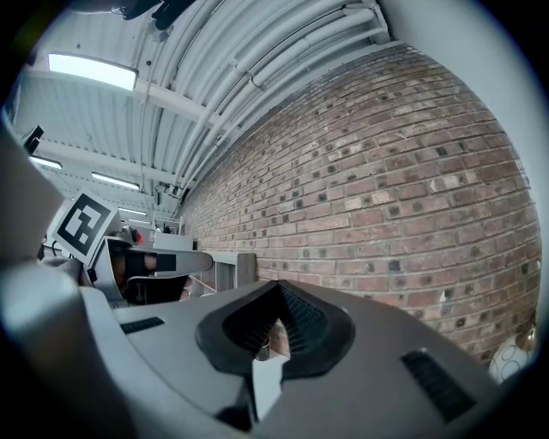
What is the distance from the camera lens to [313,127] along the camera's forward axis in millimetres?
635

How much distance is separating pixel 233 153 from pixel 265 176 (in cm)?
73.8

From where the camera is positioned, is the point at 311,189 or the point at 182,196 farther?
the point at 182,196

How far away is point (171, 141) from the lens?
1.522 meters

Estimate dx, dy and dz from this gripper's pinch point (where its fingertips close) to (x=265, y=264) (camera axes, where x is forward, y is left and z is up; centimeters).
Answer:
(58.6, 6.3, -20.6)

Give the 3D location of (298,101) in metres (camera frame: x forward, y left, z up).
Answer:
(0.765, -0.147, 0.859)

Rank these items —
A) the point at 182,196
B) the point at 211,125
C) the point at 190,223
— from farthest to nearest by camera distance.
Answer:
the point at 182,196 → the point at 190,223 → the point at 211,125

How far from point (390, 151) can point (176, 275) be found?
0.674 m

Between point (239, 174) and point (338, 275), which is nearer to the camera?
point (338, 275)

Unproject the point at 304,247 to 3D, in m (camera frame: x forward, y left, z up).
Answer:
(0.558, -0.118, -0.130)

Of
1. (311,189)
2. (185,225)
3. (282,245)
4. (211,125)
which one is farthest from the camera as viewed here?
(185,225)

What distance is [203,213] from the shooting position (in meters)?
1.600

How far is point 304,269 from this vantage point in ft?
1.756

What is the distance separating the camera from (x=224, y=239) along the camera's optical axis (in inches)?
41.89

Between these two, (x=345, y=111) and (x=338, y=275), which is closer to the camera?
(x=338, y=275)

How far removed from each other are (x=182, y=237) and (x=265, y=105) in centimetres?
178.7

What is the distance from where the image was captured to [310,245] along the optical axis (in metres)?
0.540

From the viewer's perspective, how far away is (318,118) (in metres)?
0.619

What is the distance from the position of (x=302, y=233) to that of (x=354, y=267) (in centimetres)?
25.9

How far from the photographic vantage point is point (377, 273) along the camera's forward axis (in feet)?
1.152

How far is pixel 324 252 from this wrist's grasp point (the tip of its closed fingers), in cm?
43.9

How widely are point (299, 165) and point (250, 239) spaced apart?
534 millimetres

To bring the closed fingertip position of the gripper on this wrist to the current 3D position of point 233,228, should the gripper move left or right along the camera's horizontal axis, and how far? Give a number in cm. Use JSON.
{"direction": "left", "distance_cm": 33.9}

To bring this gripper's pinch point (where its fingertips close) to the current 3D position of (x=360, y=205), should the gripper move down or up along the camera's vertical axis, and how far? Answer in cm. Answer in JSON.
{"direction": "up", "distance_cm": 9.9}

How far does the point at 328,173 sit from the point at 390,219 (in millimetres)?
309

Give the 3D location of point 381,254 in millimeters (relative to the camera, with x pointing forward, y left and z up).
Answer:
(356, -341, -121)

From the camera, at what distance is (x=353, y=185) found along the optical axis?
1.497 feet
